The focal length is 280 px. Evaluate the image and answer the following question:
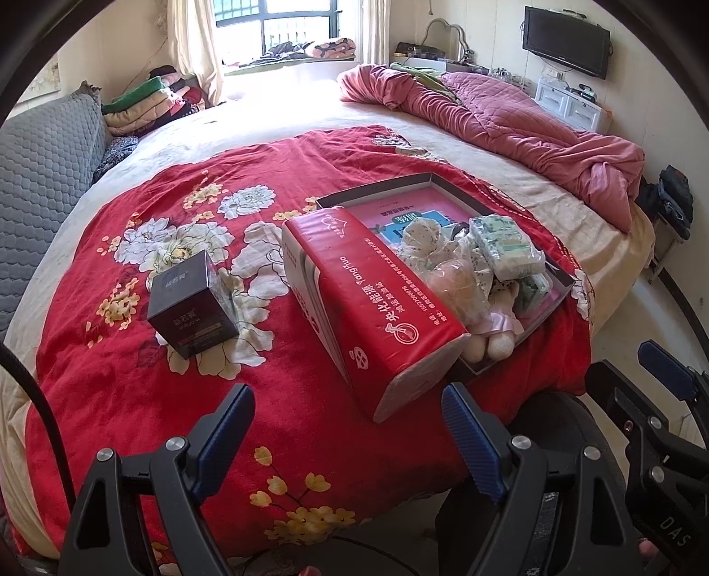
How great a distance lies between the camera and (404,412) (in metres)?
0.217

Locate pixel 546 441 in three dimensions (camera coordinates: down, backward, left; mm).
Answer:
(139, -182, -183)

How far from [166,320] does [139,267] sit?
218mm

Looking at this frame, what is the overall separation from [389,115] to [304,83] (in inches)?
85.84

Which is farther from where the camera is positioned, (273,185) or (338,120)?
(338,120)

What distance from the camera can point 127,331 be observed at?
0.863 ft

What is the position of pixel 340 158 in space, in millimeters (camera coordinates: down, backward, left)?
(-272, -533, 28)

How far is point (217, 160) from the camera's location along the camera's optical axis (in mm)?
558

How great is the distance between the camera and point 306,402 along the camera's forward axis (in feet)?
0.719

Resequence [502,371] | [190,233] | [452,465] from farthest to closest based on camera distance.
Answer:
[190,233] → [502,371] → [452,465]

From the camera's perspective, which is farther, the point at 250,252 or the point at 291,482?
the point at 250,252

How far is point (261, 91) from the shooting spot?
2.136 m

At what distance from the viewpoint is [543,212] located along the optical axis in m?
0.446

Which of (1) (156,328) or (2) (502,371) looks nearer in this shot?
(1) (156,328)

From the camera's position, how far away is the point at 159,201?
0.464 m

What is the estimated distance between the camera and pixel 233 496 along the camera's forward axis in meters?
0.161

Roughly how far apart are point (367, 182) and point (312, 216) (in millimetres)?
248

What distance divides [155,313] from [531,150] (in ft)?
2.839

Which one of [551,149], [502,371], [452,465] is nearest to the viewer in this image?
[452,465]

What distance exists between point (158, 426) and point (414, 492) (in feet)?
0.841

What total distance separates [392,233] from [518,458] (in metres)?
0.332

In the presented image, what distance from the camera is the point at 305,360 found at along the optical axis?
250 mm

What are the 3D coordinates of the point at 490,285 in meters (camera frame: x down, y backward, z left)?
(-0.005, -0.236, -0.127)
